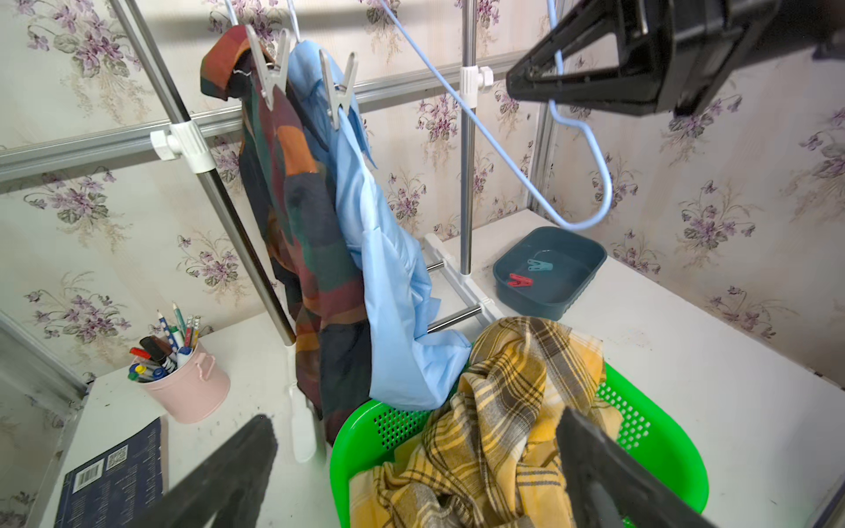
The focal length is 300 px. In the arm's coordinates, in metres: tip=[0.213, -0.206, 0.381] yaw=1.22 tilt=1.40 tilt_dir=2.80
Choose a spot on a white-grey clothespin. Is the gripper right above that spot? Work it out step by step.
White-grey clothespin: pixel (272, 73)
Where the gripper would land: below the image
Error right in the image ≈ -0.107 m
Error up in the image ≈ 0.222 m
Image right, in the arm's axes = (cos(yaw), sin(yaw)) = (cos(1.22), sin(1.22)) = (0.344, 0.939)
Image up, in the arm's axes = (-sin(yaw), cos(yaw)) = (-0.939, 0.344)
Move = error right × image right + error up × image up = -0.107 × (0.344, 0.939) + 0.222 × (-0.939, 0.344) = (-0.245, -0.024) m
New position = tip + move = (0.213, -0.206) + (-0.245, -0.024) = (-0.032, -0.230) m
Distance to move = √((-0.245)² + (-0.024)²) = 0.246 m
Lined up (within 0.02 m)? 0.246 ≥ 0.02, so no
